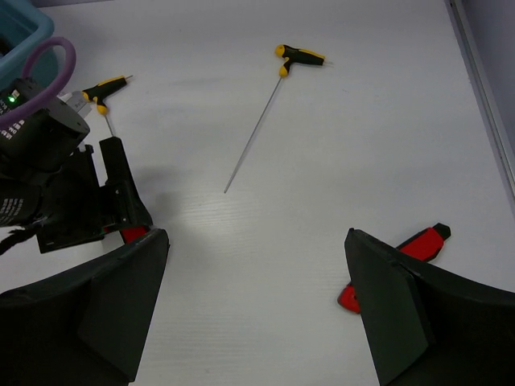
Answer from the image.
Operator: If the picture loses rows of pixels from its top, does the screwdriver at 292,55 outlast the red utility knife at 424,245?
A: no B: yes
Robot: A: no
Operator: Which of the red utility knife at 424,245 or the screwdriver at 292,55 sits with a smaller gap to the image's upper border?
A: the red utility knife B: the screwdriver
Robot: B: the screwdriver
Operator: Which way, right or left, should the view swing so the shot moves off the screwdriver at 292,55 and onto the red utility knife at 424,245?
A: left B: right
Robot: B: right
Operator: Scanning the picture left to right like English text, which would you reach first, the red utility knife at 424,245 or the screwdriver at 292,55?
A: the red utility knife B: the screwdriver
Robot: B: the screwdriver
